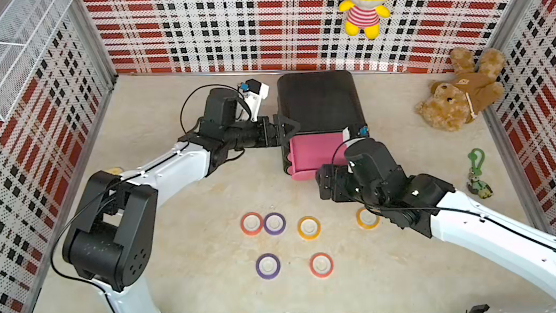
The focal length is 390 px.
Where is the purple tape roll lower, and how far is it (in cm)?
(268, 265), 86.6 cm
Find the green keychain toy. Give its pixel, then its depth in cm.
(477, 154), 104.7 cm
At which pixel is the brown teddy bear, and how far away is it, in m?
(448, 106), 1.042 m
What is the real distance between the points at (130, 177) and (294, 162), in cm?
40.6
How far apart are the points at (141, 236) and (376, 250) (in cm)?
58.5
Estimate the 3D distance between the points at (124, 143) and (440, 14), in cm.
96.4
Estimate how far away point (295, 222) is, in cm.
92.9
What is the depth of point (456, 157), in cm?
104.6
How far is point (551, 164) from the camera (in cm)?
96.6
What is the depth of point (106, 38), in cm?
118.1
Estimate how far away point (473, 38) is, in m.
1.182
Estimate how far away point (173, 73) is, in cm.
129.0
